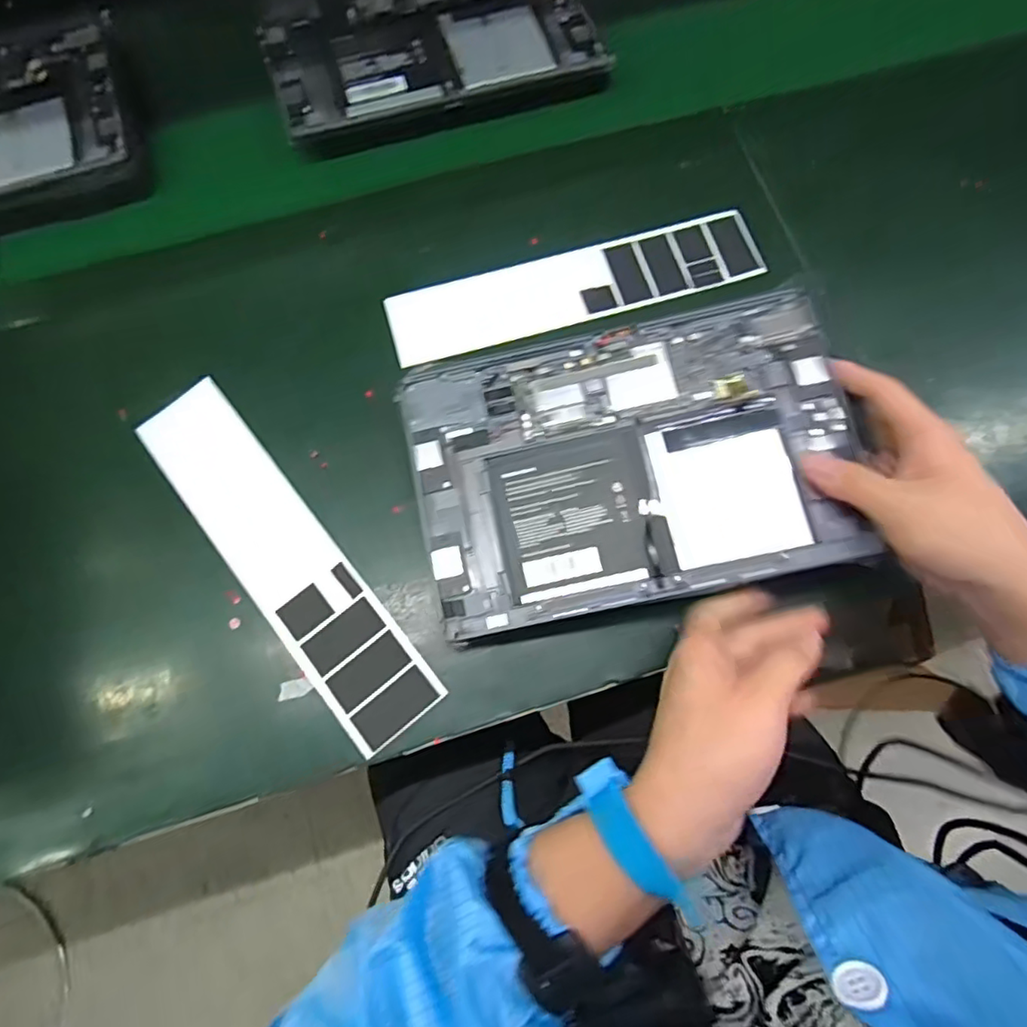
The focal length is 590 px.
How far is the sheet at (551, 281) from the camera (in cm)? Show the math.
Endpoints: (390, 334), (754, 242)
True size ≈ 27.4 cm
Size in pixels = √((754 - 390)² + (334 - 242)²) = 375 px
Distance = focal length · true size / size in pixels = 590 · 27.4 / 375 = 43.1 cm
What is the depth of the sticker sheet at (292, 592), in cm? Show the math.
Endpoints: (167, 405), (409, 729)
True size ≈ 25.6 cm
Size in pixels = √((409 - 167)² + (729 - 405)²) = 404 px
Distance = focal length · true size / size in pixels = 590 · 25.6 / 404 = 37.4 cm
